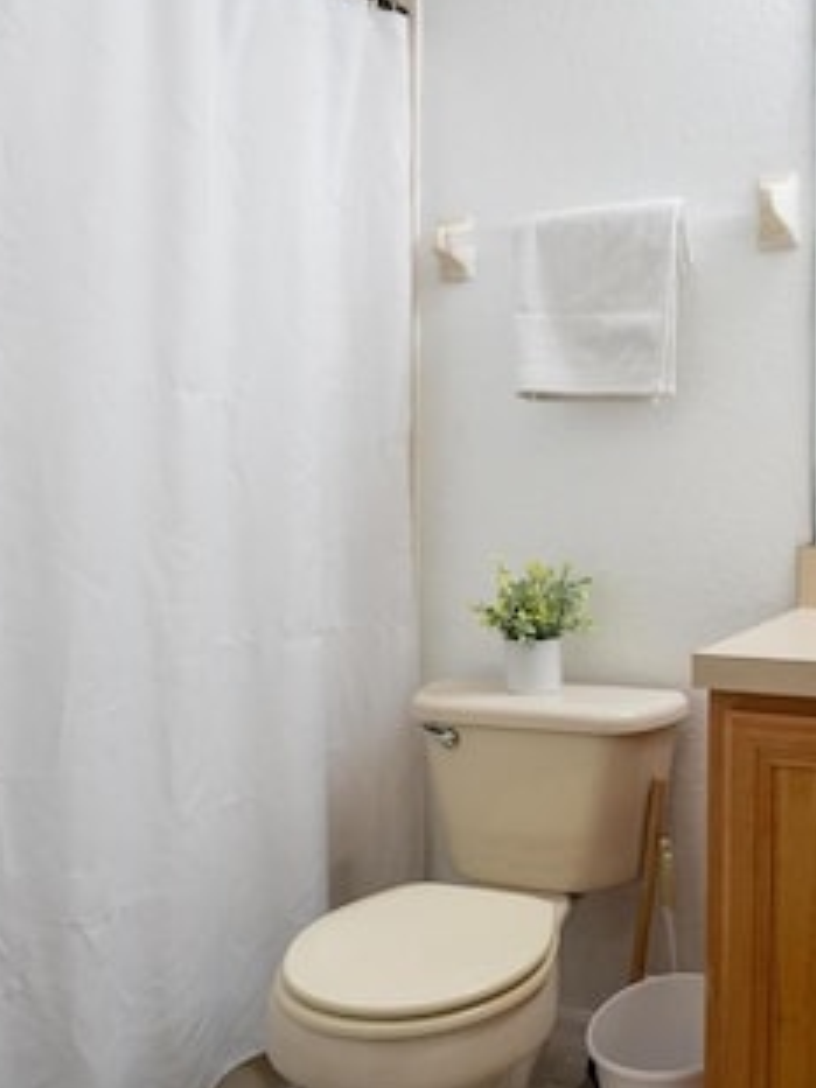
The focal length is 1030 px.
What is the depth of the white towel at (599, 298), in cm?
176.6
